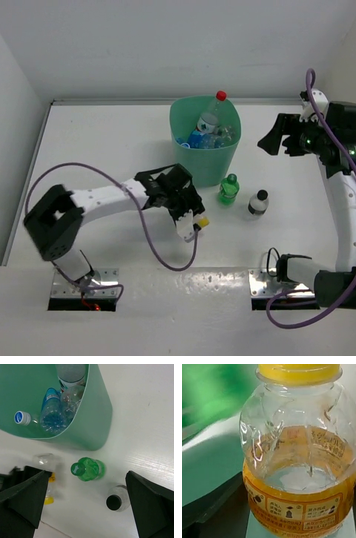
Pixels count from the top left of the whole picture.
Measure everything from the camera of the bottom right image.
Tell me whether point (x=301, y=480) is closer to the camera than point (x=207, y=453). Answer: Yep
Is point (x=231, y=440) or is point (x=338, y=441) the farther one from the camera? Answer: Point (x=231, y=440)
What's the range from the camera to point (x=298, y=497)? Answer: Approximately 11.0 centimeters
Find the distance between the yellow-capped bottle seen at (x=299, y=467) and the camera. Answer: Approximately 10.9 centimeters
Point (x=206, y=400) — depth? Answer: Approximately 21.6 centimeters
Does point (x=255, y=437) fall at a range of less than 9.1 centimeters from the camera? Answer: Nope
